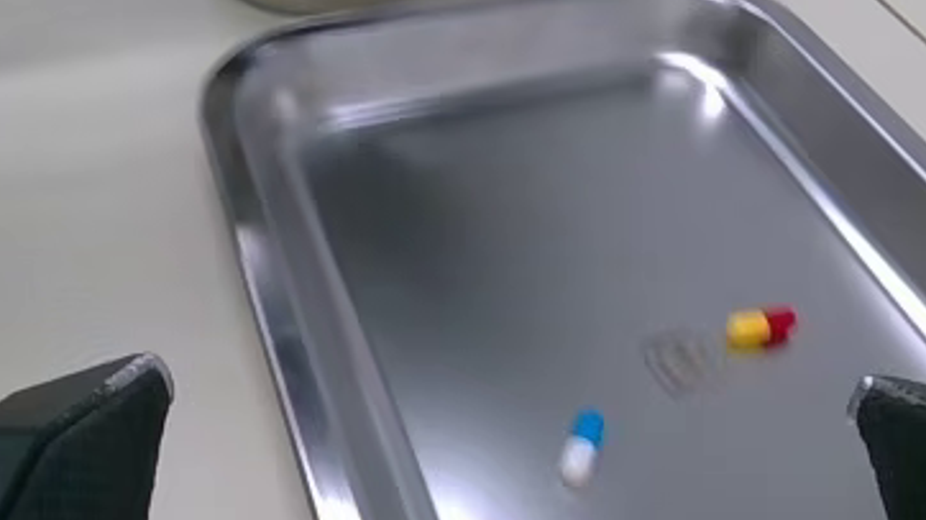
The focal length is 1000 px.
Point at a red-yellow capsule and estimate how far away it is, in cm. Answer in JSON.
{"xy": [755, 329], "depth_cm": 27.6}
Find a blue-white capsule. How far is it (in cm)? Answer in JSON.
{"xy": [579, 452], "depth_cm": 24.9}
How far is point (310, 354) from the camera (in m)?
0.243
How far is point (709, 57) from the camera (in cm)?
35.9
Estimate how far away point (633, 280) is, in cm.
29.3
